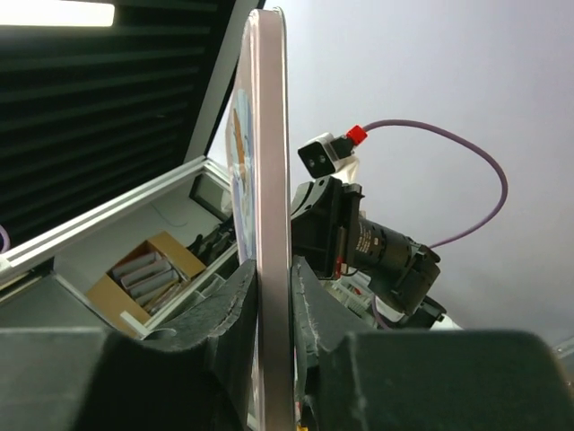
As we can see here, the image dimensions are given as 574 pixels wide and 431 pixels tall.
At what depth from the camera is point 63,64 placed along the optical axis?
5.595 ft

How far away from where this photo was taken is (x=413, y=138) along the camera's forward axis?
2.266 ft

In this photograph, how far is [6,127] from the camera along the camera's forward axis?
1678 mm

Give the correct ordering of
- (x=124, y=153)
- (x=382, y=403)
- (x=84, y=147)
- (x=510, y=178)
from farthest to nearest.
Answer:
(x=124, y=153) → (x=84, y=147) → (x=510, y=178) → (x=382, y=403)

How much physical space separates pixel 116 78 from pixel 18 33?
1.855 feet

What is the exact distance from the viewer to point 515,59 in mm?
553

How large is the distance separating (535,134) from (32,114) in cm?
209.9

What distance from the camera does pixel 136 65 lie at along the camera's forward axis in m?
2.131

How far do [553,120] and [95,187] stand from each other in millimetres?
2722

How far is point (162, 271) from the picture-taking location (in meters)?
2.177

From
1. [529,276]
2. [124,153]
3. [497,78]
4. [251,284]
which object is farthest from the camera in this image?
[124,153]

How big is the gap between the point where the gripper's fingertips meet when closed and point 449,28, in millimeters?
601

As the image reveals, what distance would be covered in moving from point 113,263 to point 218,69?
5.134 feet

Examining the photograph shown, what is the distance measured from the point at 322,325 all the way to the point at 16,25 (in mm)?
1799

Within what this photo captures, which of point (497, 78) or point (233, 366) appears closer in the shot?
point (233, 366)

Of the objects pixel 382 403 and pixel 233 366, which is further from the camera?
pixel 233 366

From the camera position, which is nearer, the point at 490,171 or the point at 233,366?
the point at 233,366

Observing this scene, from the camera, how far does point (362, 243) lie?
35.5 cm

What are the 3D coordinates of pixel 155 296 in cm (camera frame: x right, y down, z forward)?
(-77.8, 45.9, 206.4)

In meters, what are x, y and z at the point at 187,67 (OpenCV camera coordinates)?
(-0.719, -1.072, 2.514)

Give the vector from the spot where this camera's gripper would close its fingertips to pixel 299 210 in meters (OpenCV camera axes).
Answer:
(0.015, -0.026, 0.188)

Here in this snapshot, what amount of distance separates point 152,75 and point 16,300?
5.369ft

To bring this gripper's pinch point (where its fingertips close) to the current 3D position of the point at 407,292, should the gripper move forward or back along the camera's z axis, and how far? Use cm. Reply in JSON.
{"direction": "forward", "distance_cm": 26.5}

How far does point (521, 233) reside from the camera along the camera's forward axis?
676mm

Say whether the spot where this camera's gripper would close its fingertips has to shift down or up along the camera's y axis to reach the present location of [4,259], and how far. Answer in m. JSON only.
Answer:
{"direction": "down", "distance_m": 0.043}

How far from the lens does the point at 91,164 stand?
90.74 inches

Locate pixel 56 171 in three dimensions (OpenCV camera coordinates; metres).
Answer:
(-1.425, -0.288, 2.148)
